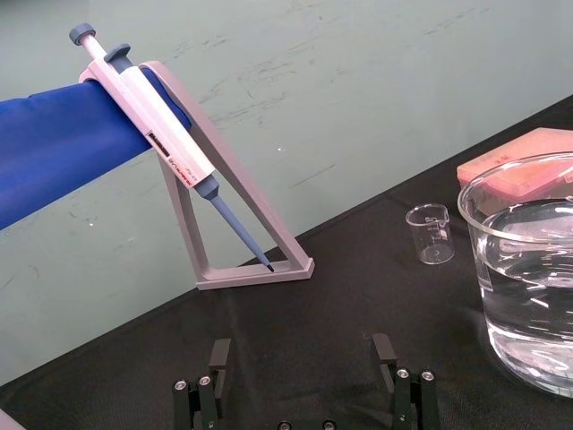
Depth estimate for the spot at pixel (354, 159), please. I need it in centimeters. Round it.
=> Approx. 78 centimeters
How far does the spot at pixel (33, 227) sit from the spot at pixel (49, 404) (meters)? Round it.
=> Approx. 0.38 meters
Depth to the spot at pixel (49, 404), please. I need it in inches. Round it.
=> Approx. 15 inches
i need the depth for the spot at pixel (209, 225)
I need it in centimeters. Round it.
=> Approx. 73 centimeters
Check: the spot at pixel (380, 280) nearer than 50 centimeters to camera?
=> Yes
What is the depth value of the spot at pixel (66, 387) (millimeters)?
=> Approx. 387 millimeters
